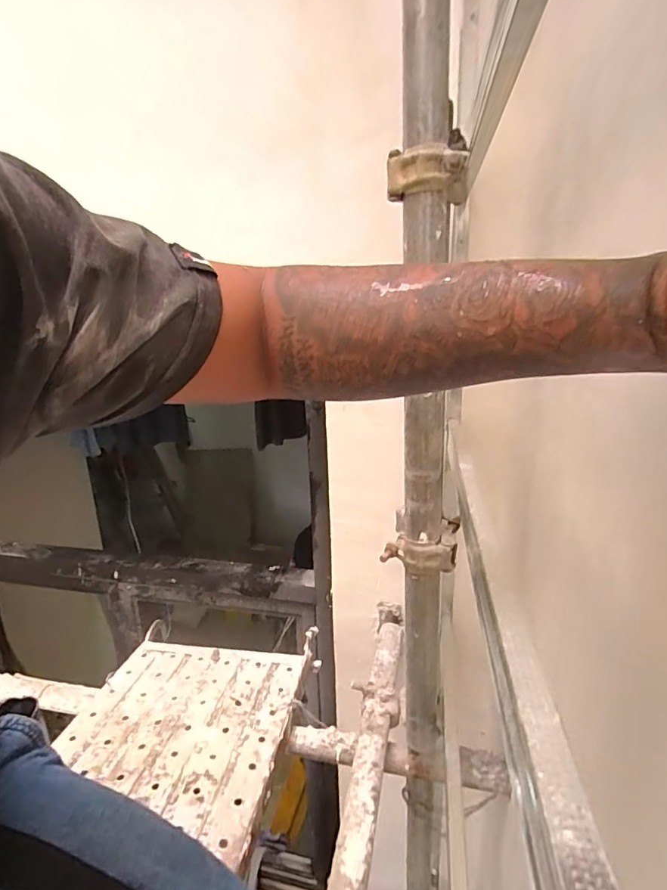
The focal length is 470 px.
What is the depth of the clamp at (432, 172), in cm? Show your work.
Edge pixels: (386, 167), (466, 167)
True size ~ 9.0 cm
Size in the image = 466 - 386 = 80 px
Depth = focal length * true size / size in the image = 470 * 9.0 / 80 = 52.9 cm
